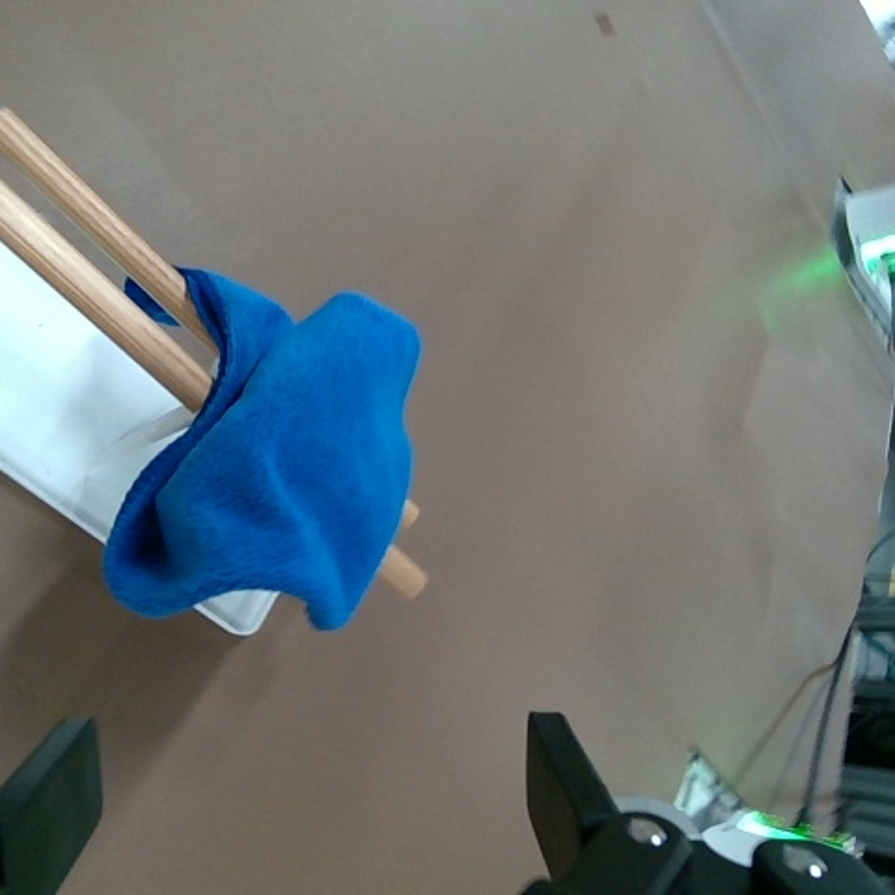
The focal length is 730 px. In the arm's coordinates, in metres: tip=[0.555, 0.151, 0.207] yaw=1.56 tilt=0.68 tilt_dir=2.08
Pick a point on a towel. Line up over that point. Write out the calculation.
Towel: pixel (278, 493)
Going straight down, the gripper lands at: (74, 679)
Error right in the picture ≈ 0.013 m
Error up in the picture ≈ 0.063 m
Picture right, in the arm's axes = (cos(yaw), sin(yaw)) = (cos(1.56), sin(1.56)) = (0.011, 1.000)
Picture up, in the arm's axes = (-sin(yaw), cos(yaw)) = (-1.000, 0.011)
Move = error right × picture right + error up × picture up = 0.013 × (0.011, 1.000) + 0.063 × (-1.000, 0.011) = (-0.063, 0.014) m
New position = tip + move = (0.555, 0.151) + (-0.063, 0.014) = (0.492, 0.165) m
Distance to move = √((-0.063)² + 0.014²) = 0.065 m
Lined up already (within 0.02 m)? 0.065 ≥ 0.02, so no
